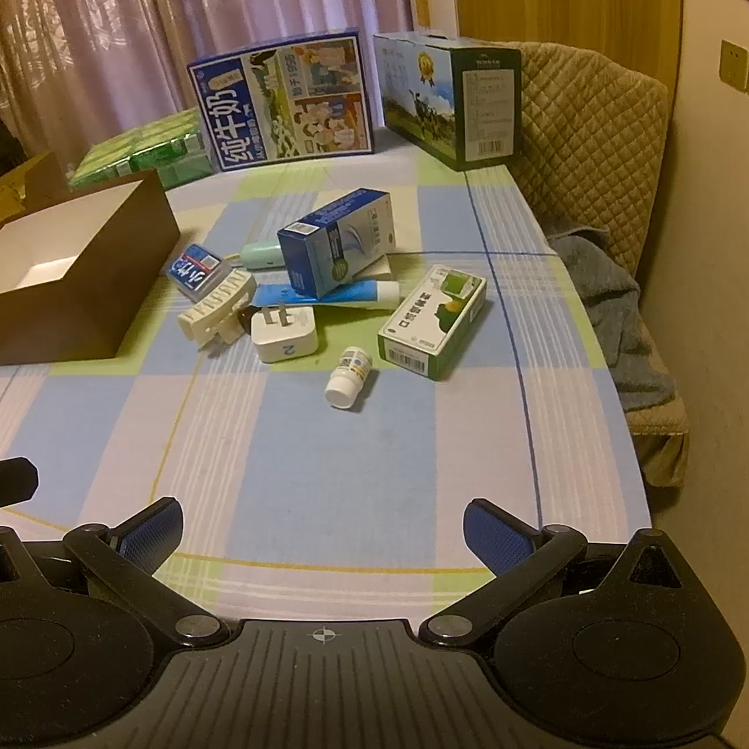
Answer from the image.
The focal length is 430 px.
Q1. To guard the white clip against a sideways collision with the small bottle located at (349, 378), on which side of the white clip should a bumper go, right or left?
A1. right

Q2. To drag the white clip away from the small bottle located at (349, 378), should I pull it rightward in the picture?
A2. no

